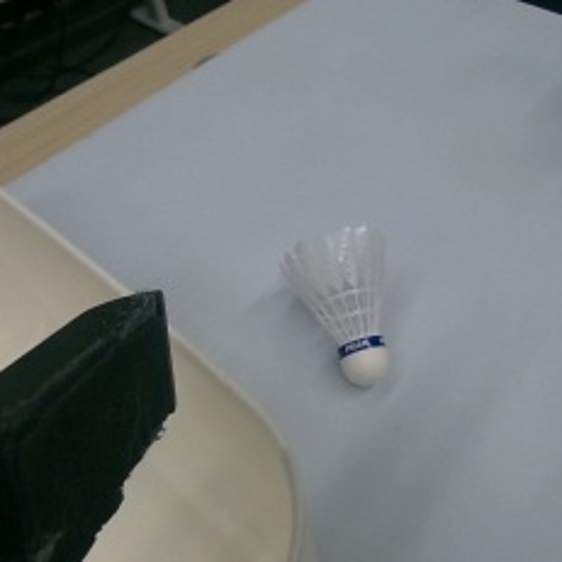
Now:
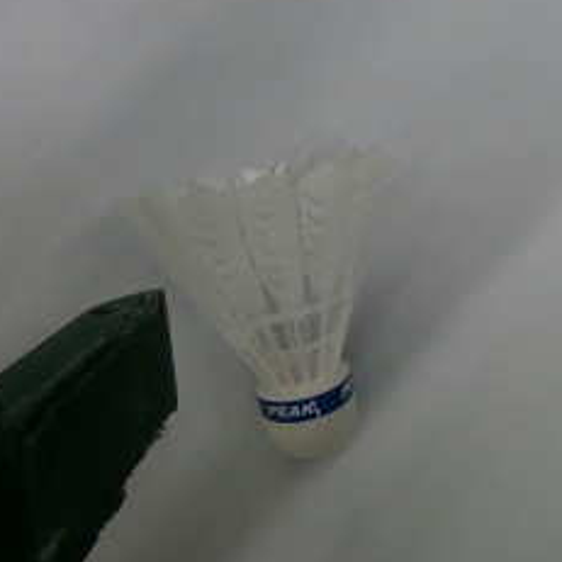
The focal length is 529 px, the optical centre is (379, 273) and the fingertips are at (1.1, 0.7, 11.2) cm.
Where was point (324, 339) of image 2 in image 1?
[364, 312]
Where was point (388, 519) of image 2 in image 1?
[413, 432]
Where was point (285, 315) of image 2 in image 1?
[337, 295]
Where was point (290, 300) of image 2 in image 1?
[338, 287]
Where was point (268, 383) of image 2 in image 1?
[339, 337]
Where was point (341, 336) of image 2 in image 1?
[377, 312]
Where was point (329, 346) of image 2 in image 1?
[367, 319]
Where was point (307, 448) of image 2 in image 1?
[360, 376]
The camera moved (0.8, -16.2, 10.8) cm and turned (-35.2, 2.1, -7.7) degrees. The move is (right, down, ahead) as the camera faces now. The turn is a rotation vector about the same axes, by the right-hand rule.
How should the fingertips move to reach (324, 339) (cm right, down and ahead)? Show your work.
Match in image 1: (364, 312)
Lens distortion: small
Corrected for the turn = (364, 312) rotated by (35.2, -2.1, 7.7) degrees = (359, -48)
Shift in y = -48 − 339 = -387 px
Pixels from centre = -48 − 273 = -321 px
Depth = (focal length × move down − pixels from centre × move ahead) ÷ shift = (529 × (-16.2) − (-321) × 10.8) ÷ (-387) = (-8569.8 − (-3466.8)) ÷ (-387) = -5103 ÷ (-387) = 13.2 cm
Right of the camera = (x − centre x) × depth ÷ focal length = (324 − 379) × 13.2 ÷ 529 = -1.4 cm
Down from the camera = (y − centre y) × depth ÷ focal length = (339 − 273) × 13.2 ÷ 529 = 1.6 cm
Offset = (right, down, depth) − fingertips = (-1.4, 1.6, 13.2) − (1.1, 0.7, 11.2) = (-2.5, 0.9, 2.0) cm
Is that point where the fingertips would close? no
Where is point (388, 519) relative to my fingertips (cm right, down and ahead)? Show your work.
Match in image 1: (413, 432)
Lens distortion: small
Corrected for the turn = (413, 432) rotated by (35.2, -2.1, 7.7) degrees = (394, 99)
Shift in y = 99 − 519 = -420 px
Pixels from centre = 99 − 273 = -174 px
Depth = (focal length × move down − pixels from centre × move ahead) ÷ shift = (529 × (-16.2) − (-174) × 10.8) ÷ (-420) = (-8569.8 − (-1879.2)) ÷ (-420) = -6690.6 ÷ (-420) = 15.9 cm
Right of the camera = (x − centre x) × depth ÷ focal length = (388 − 379) × 15.9 ÷ 529 = 0.3 cm
Down from the camera = (y − centre y) × depth ÷ focal length = (519 − 273) × 15.9 ÷ 529 = 7.4 cm
Offset = (right, down, depth) − fingertips = (0.3, 7.4, 15.9) − (1.1, 0.7, 11.2) = (-0.8, 6.7, 4.7) cm
Is that point where the fingertips would close? no
